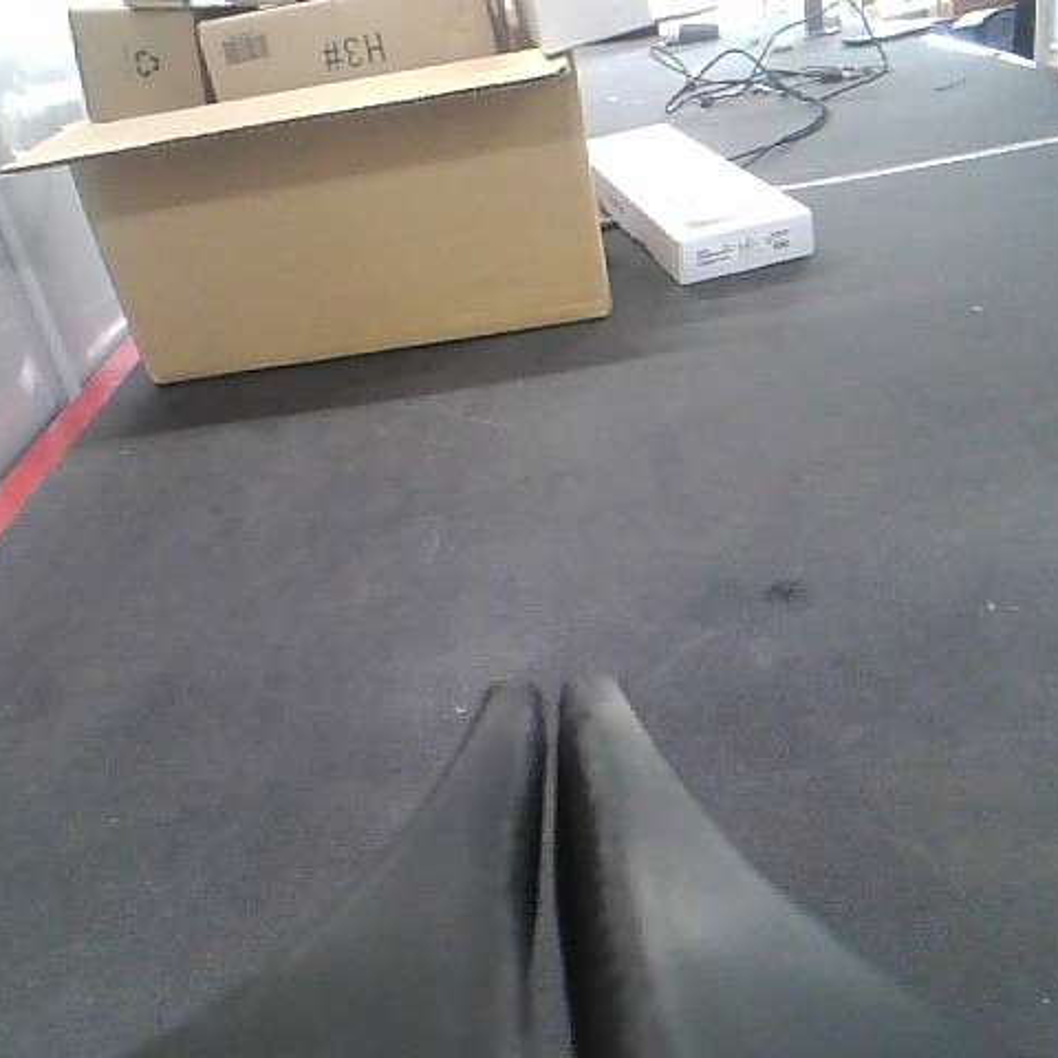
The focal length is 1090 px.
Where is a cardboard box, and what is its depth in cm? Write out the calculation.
Pixel: (413, 208)
Endpoints: (103, 255), (589, 180)
Size in pixels = sqrt((589 - 103)^2 + (255 - 180)^2) = 492 px
Actual size: about 44.0 cm
Depth = focal length * actual size / size in pixels = 1090 * 44.0 / 492 = 97.5 cm
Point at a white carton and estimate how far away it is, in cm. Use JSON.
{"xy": [706, 219], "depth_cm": 110.4}
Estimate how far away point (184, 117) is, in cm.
91.4
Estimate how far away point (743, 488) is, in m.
0.704
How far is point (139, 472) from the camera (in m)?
0.894
